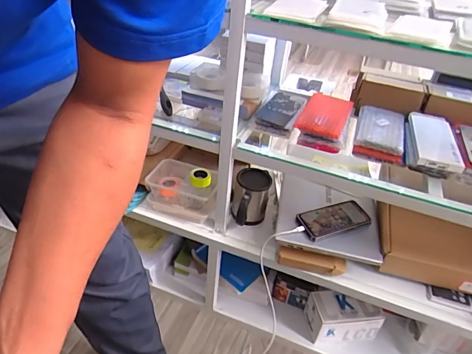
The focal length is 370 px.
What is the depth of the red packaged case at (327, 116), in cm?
82.7
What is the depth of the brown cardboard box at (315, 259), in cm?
81.7
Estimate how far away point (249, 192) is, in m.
0.879
